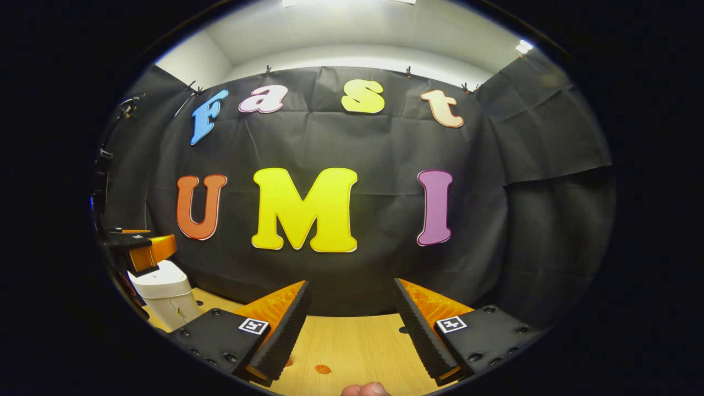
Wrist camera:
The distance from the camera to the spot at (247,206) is 21 inches.
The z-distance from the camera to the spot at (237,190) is 21 inches.
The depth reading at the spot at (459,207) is 23 inches.
